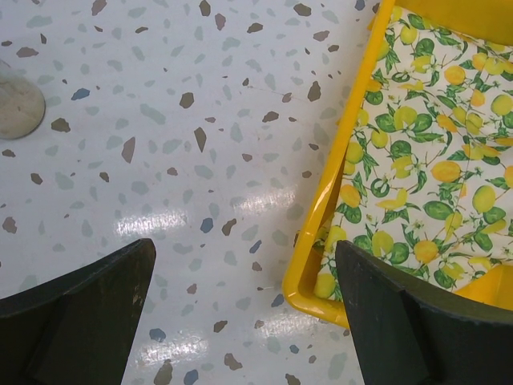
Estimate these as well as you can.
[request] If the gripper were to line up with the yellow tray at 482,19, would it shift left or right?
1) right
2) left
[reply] 1
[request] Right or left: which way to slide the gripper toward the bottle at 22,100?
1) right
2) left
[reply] 2
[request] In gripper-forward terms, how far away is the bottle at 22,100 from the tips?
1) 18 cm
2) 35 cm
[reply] 1
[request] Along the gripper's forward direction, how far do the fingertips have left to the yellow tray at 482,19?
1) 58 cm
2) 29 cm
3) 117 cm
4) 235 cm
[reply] 2
